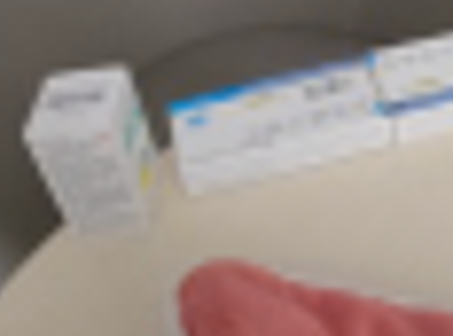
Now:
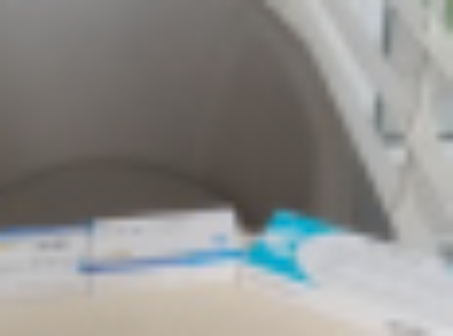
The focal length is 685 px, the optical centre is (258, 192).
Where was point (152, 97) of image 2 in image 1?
out of view
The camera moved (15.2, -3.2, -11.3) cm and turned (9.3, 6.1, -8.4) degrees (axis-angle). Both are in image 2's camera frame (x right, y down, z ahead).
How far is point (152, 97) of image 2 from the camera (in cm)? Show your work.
Same point in image 1: out of view, so can't triangulate
Estimated depth ≈ 108.1 cm
